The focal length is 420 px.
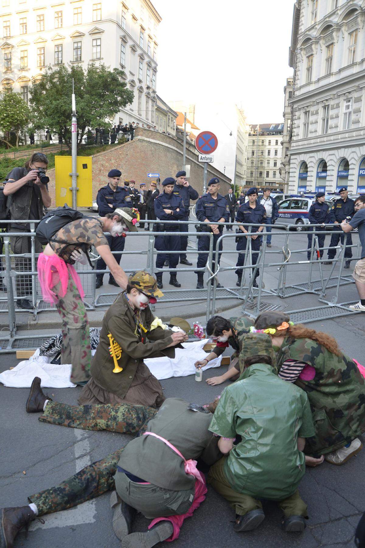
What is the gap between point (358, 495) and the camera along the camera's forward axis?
284cm

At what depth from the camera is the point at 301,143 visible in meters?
36.8

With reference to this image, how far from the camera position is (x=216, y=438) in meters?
2.74

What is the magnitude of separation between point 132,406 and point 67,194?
5.13 m

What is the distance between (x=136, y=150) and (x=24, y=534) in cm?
3386

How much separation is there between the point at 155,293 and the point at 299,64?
39927 millimetres

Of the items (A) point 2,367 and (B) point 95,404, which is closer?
(B) point 95,404

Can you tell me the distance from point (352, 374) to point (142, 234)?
10.0ft

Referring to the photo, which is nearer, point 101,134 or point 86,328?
point 86,328

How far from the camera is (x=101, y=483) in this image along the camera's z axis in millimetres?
2699

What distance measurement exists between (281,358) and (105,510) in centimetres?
157

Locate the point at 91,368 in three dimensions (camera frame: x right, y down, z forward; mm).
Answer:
(-809, 836, 3754)

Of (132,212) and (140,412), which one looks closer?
(140,412)

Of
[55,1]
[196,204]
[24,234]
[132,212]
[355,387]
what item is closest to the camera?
[355,387]

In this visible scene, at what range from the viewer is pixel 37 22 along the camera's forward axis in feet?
161

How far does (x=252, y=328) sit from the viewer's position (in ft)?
11.6

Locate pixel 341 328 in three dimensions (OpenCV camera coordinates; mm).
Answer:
(2330, 805, 6215)

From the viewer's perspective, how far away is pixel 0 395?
3.96 metres

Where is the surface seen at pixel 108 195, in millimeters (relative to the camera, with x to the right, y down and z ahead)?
(-1381, -1467, 7906)

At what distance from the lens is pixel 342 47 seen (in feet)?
104

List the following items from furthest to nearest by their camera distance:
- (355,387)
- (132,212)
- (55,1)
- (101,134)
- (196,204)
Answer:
(55,1) → (101,134) → (196,204) → (132,212) → (355,387)

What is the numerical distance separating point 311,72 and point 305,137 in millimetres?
5268

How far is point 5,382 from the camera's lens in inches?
163
